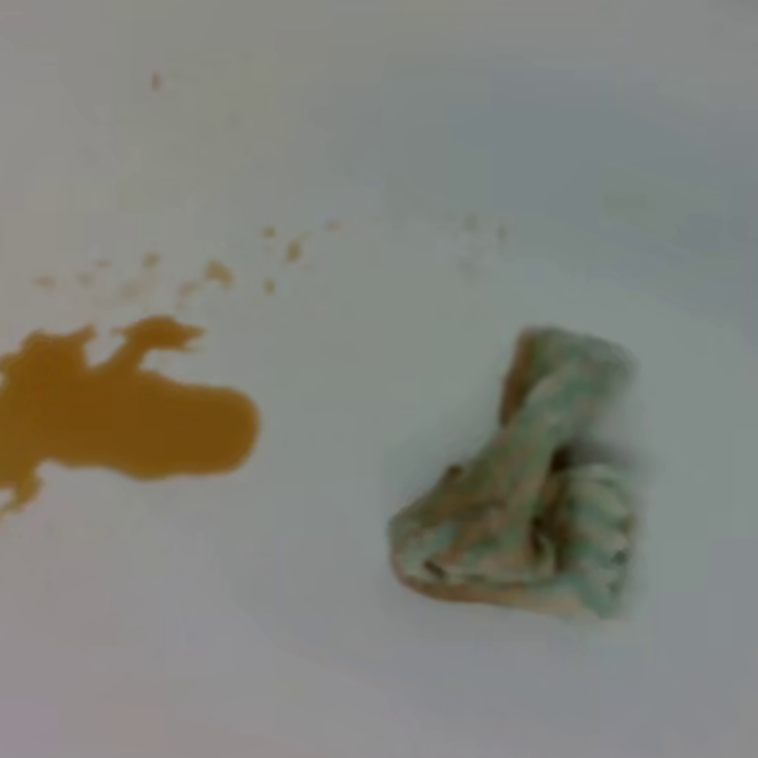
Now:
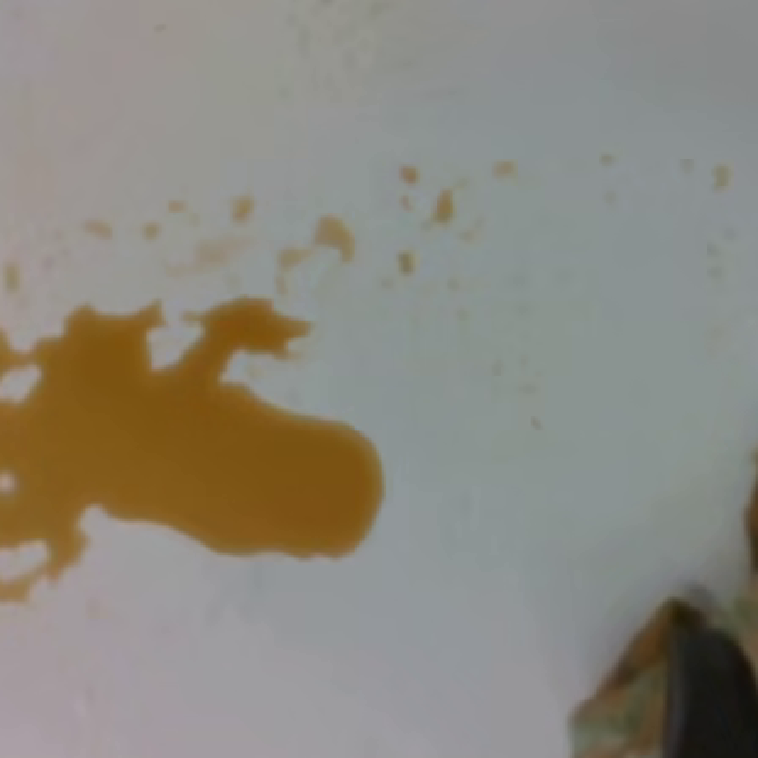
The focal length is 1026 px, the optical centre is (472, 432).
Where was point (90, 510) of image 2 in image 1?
[45, 463]
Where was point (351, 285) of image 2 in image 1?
[230, 301]
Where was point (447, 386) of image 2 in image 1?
[300, 358]
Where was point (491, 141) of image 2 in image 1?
[321, 208]
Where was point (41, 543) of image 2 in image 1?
[6, 489]
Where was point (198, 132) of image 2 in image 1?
[119, 215]
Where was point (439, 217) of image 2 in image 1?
[290, 257]
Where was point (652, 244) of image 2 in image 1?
[429, 262]
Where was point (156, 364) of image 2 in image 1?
[91, 363]
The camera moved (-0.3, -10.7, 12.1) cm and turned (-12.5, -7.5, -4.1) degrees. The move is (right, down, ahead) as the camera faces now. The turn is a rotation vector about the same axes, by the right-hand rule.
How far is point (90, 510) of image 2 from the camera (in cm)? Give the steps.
Match in image 1: (45, 463)
Lens distortion: small
Corrected for the turn = (45, 463) rotated by (12.5, 7.5, 4.1) degrees = (196, 215)
Disparity in y = 215 − 510 = -295 px
Pixels from centre = 215 − 432 = -217 px
Depth = (focal length × move down − pixels from centre × move ahead) ÷ disparity = (1026 × (-10.7) − (-217) × 12.1) ÷ (-295) = (-10978.2 − (-2625.7)) ÷ (-295) = -8352.5 ÷ (-295) = 28.3 cm
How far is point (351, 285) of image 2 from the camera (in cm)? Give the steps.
Match in image 1: (230, 301)
Lens distortion: small
Corrected for the turn = (230, 301) rotated by (12.5, 7.5, 4.1) degrees = (378, 56)
Disparity in y = 56 − 285 = -229 px
Pixels from centre = 56 − 432 = -376 px
Depth = (focal length × move down − pixels from centre × move ahead) ÷ disparity = (1026 × (-10.7) − (-376) × 12.1) ÷ (-229) = (-10978.2 − (-4549.6)) ÷ (-229) = -6428.6 ÷ (-229) = 28.1 cm
